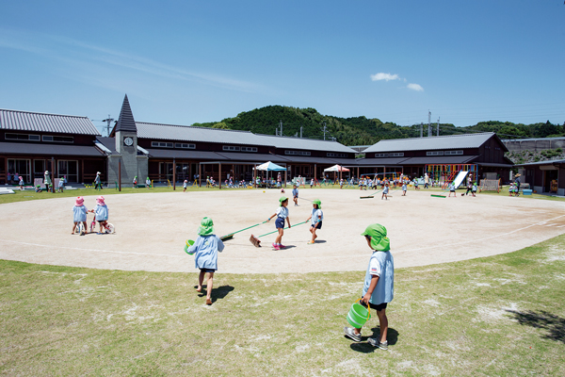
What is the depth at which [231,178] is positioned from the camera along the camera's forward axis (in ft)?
144

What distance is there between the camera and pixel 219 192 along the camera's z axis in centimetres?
3350

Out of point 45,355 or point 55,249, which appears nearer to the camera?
point 45,355

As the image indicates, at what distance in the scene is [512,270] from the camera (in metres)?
8.38

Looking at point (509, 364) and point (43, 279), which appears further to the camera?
point (43, 279)

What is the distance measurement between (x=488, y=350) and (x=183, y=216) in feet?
48.5

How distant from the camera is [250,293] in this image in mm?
6801

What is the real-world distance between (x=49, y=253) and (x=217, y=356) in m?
7.76

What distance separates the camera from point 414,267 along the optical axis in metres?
8.64

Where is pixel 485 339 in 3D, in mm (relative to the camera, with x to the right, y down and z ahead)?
(2889, 2152, 4977)

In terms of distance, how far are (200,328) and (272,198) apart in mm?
22712

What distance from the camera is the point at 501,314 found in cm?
586

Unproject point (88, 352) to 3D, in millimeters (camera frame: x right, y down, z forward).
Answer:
(-2540, 2134, 4566)

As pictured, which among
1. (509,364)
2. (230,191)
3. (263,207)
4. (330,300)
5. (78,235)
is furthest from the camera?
(230,191)

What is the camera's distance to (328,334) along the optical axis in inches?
202

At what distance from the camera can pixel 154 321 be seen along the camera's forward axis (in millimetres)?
5500

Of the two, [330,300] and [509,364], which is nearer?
[509,364]

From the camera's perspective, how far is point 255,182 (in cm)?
4228

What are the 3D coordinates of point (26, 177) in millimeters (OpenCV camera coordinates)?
(-25505, -1080, 34875)

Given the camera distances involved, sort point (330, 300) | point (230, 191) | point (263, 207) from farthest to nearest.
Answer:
1. point (230, 191)
2. point (263, 207)
3. point (330, 300)

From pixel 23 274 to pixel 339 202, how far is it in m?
20.0

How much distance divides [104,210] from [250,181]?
37.7 metres

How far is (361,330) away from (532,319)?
2.90 m
